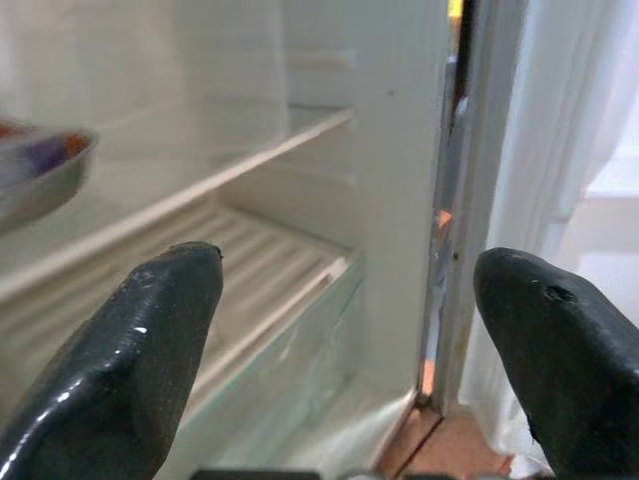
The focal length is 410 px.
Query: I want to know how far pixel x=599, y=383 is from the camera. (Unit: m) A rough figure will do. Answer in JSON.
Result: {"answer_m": 0.06}
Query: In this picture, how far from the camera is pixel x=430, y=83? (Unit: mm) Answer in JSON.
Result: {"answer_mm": 361}
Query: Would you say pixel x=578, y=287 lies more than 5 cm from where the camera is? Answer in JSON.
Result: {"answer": true}
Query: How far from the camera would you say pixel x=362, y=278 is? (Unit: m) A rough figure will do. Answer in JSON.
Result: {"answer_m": 0.53}
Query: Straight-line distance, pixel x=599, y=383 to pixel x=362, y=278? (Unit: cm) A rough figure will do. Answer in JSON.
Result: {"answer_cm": 47}
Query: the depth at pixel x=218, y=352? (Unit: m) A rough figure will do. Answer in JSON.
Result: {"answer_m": 0.35}
